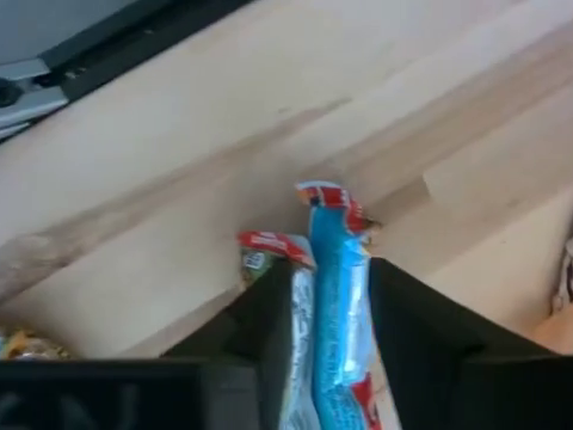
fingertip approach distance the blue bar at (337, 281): 0.033 m
